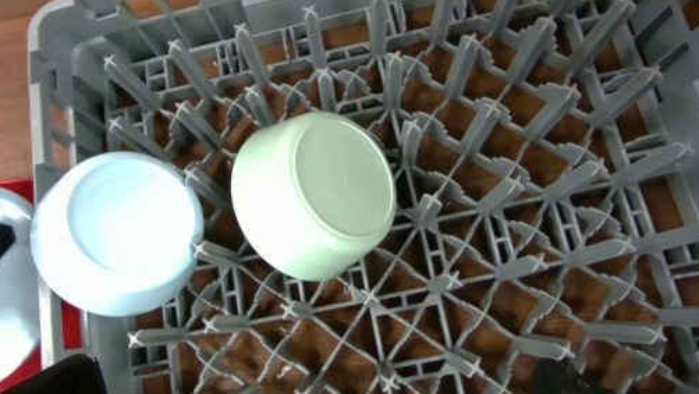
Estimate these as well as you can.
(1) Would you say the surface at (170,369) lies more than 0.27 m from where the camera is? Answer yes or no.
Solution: yes
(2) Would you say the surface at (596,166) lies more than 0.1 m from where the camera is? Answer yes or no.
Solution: yes
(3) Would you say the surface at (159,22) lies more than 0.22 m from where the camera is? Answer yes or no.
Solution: yes
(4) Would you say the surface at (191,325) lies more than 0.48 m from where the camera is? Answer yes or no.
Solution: no
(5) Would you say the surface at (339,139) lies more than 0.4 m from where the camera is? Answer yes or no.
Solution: no
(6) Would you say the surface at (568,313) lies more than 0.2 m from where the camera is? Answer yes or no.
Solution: yes
